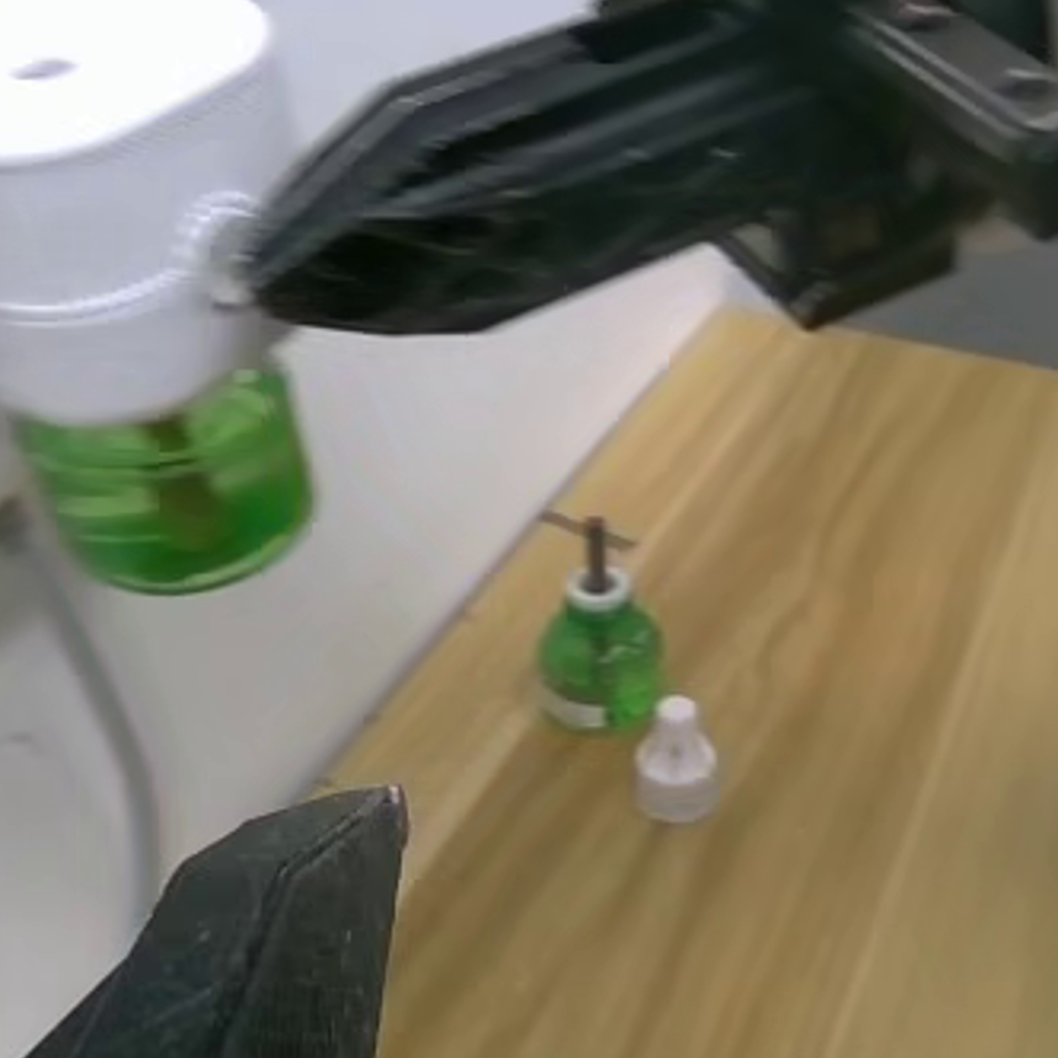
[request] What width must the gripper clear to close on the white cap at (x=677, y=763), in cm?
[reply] 2.7 cm
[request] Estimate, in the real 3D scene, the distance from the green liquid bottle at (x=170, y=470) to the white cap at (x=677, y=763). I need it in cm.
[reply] 23.3 cm
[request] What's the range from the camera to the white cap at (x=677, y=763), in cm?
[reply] 41.2 cm
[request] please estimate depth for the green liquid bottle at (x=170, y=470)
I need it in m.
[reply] 0.200 m
